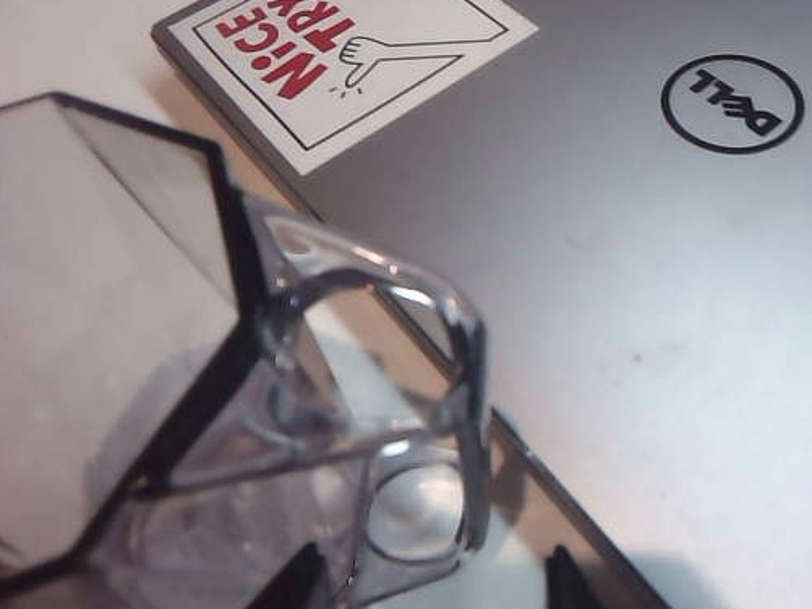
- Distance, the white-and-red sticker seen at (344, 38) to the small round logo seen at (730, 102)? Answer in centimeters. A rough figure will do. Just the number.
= 13
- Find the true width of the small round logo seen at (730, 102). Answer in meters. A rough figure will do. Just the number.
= 0.04
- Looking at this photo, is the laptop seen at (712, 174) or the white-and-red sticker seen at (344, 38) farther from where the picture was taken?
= white-and-red sticker
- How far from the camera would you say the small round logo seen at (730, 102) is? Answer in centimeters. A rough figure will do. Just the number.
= 22
